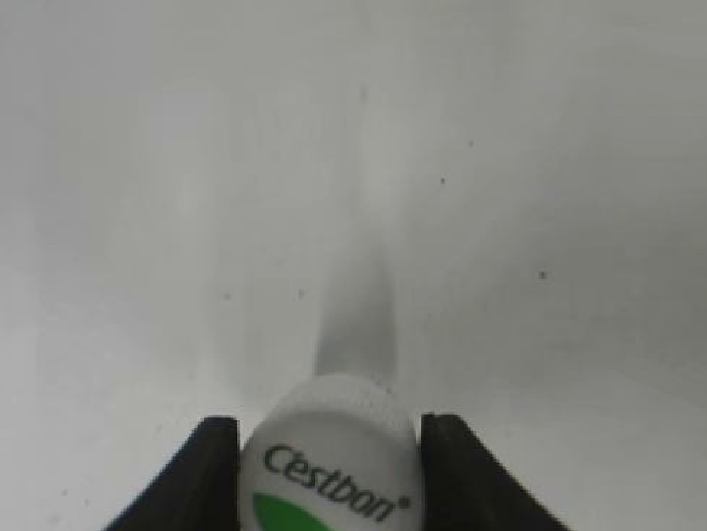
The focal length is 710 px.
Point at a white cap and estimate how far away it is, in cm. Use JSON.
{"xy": [330, 470], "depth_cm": 10.4}
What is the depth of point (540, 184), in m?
0.121
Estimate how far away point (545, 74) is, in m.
0.116
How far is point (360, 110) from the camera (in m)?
0.121
